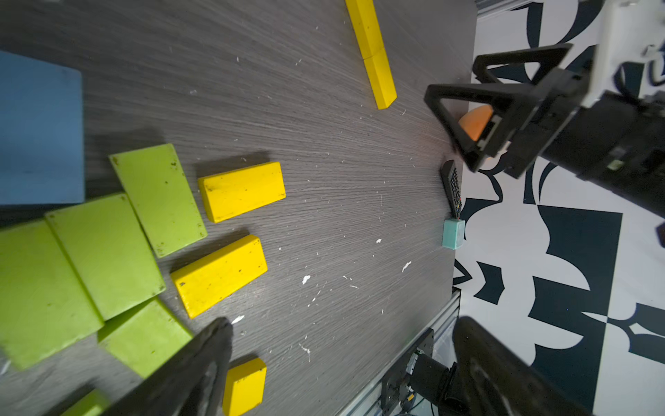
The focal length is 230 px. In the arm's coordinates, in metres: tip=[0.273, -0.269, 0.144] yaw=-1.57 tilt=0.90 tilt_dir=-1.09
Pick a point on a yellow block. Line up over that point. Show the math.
Yellow block: at (239, 191)
Where the gripper would land: (224, 264)
Error right in the image ~ 0.013 m
Error up in the image ~ 0.049 m
Image right, in the arm's axes = (cos(yaw), sin(yaw)) = (cos(-1.57), sin(-1.57)) = (0.001, -1.000)
Image up, in the arm's axes = (-sin(yaw), cos(yaw)) = (1.000, 0.001)
Move = error right * image right + error up * image up = 0.013 * (0.001, -1.000) + 0.049 * (1.000, 0.001) = (0.049, -0.013) m
New position = tip + move = (0.273, -0.269) + (0.049, -0.013) = (0.322, -0.282) m
Distance to move = sqrt(0.049**2 + (-0.013)**2) = 0.051 m
Lined up to begin with (within 0.02 m)? 0.051 >= 0.02, so no
